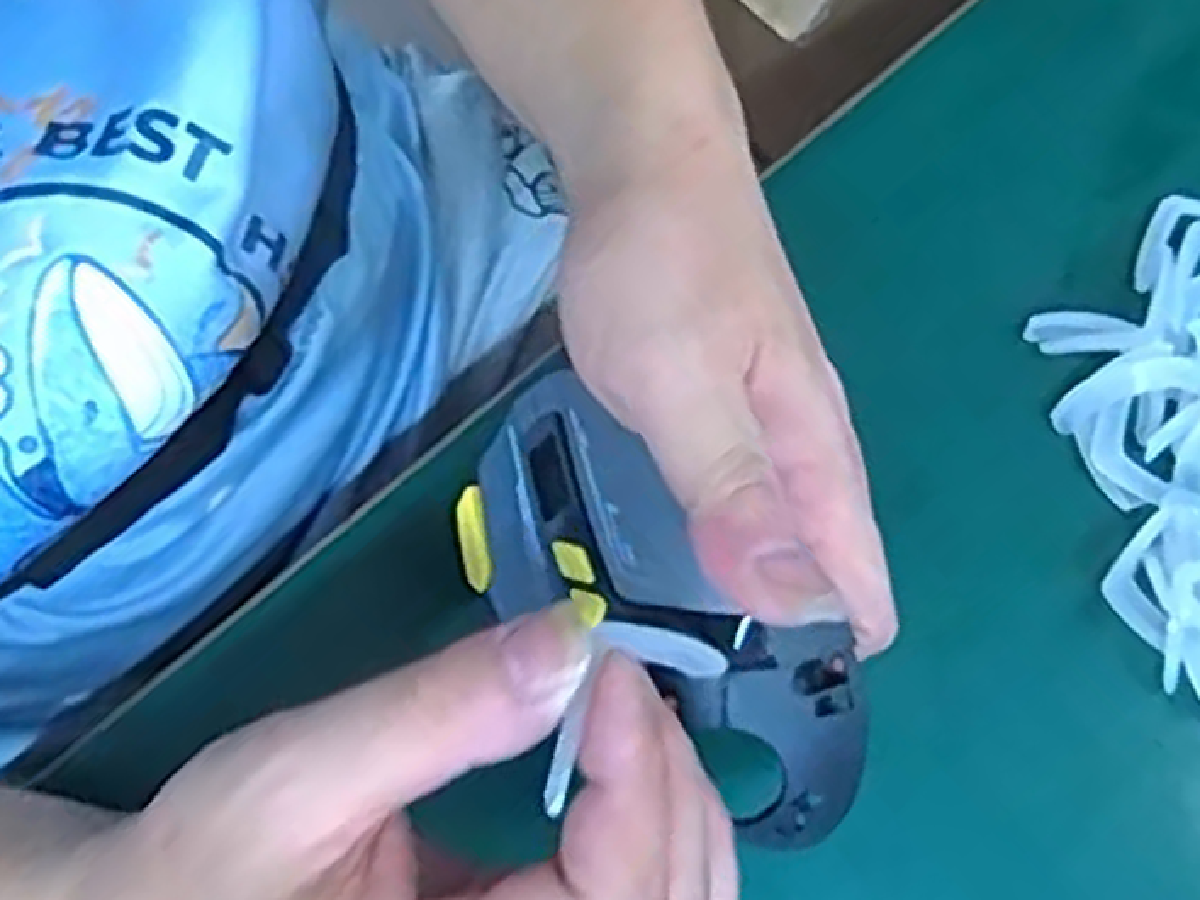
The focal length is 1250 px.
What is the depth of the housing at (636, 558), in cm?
28.0
